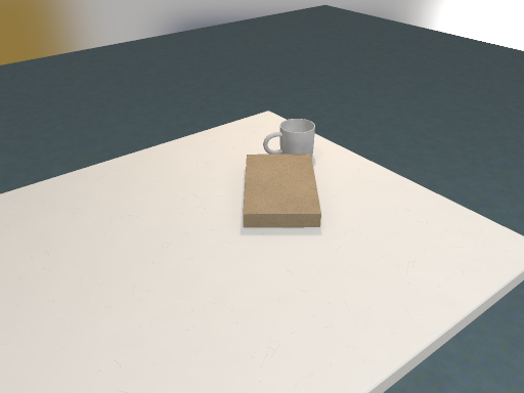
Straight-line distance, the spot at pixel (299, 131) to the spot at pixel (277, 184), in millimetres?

Roughly 217 mm

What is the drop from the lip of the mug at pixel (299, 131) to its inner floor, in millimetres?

Roughly 66 mm

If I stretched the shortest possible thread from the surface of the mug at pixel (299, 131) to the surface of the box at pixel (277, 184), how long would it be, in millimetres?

Roughly 12 mm

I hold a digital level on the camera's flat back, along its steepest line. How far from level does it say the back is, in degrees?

Roughly 58 degrees

